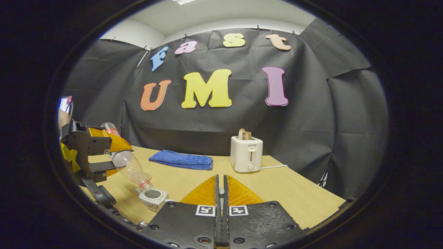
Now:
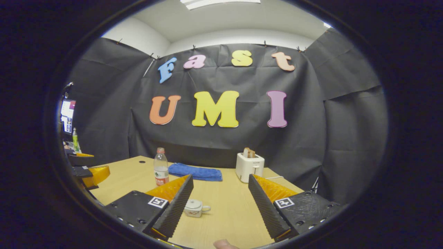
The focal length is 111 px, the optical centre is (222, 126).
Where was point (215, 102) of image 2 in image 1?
[205, 81]
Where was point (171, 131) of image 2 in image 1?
[161, 116]
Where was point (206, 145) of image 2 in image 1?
[196, 129]
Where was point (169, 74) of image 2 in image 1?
[161, 61]
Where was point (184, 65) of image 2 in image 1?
[176, 52]
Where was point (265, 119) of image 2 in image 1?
[262, 96]
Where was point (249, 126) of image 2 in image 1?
[243, 104]
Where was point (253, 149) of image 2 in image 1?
[250, 130]
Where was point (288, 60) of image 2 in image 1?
[283, 41]
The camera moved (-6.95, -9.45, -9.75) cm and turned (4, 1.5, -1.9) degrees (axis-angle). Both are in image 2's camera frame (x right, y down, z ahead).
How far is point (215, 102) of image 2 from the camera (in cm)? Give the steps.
In image 1: (205, 81)
Lens distortion: too large to triangulate
Estimated depth ~ 83.2 cm
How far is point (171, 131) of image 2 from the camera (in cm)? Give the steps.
In image 1: (161, 116)
Lens distortion: too large to triangulate
Estimated depth ~ 82.8 cm
